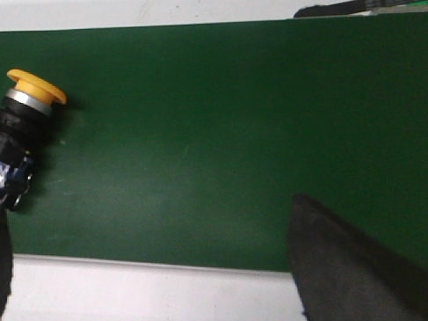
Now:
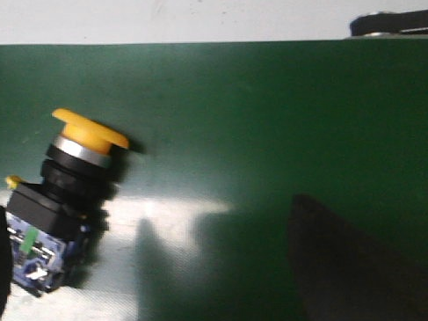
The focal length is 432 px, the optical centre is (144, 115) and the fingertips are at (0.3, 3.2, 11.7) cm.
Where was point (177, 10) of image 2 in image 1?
[159, 15]
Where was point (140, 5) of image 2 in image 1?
[127, 11]
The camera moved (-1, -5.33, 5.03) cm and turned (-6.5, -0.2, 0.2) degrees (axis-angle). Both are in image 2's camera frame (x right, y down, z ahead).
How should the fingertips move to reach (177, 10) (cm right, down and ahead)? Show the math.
Same point in image 1: (159, 15)
Lens distortion: small
With the camera's turn undone = (159, 15) rotated by (6.5, 0.2, -0.2) degrees = (161, -38)
Disparity in y = -38 - 10 = -48 px
Pixels from centre = -38 - 115 = -153 px
Depth = (focal length * move down - pixels from centre * move ahead) / disparity = (432 * (-5.33) - (-153) * 5.03) / (-48) = (-2302.56 - (-769.59)) / (-48) = -1532.97 / (-48) = 31.9 cm
Right of the camera = (x - centre x) * depth / focal length = (177 - 144) * 31.9 / 432 = 2.4 cm
Down from the camera = (y - centre y) * depth / focal length = (10 - 115) * 31.9 / 432 = -7.8 cm
Offset = (right, down, depth) - fingertips = (2.4, -7.8, 31.9) - (0.3, 3.2, 11.7) = (2.1, -11.0, 20.2) cm
If I closed now, would that point be between the fingertips? no
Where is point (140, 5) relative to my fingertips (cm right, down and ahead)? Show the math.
Same point in image 1: (127, 11)
Lens distortion: small
With the camera's turn undone = (127, 11) rotated by (6.5, 0.2, -0.2) degrees = (127, -42)
Disparity in y = -42 - 5 = -47 px
Pixels from centre = -42 - 115 = -157 px
Depth = (focal length * move down - pixels from centre * move ahead) / disparity = (432 * (-5.33) - (-157) * 5.03) / (-47) = (-2302.56 - (-789.71)) / (-47) = -1512.85 / (-47) = 32.2 cm
Right of the camera = (x - centre x) * depth / focal length = (140 - 144) * 32.2 / 432 = -0.3 cm
Down from the camera = (y - centre y) * depth / focal length = (5 - 115) * 32.2 / 432 = -8.2 cm
Offset = (right, down, depth) - fingertips = (-0.3, -8.2, 32.2) - (0.3, 3.2, 11.7) = (-0.6, -11.4, 20.5) cm
If I closed now, would that point be between the fingertips? no
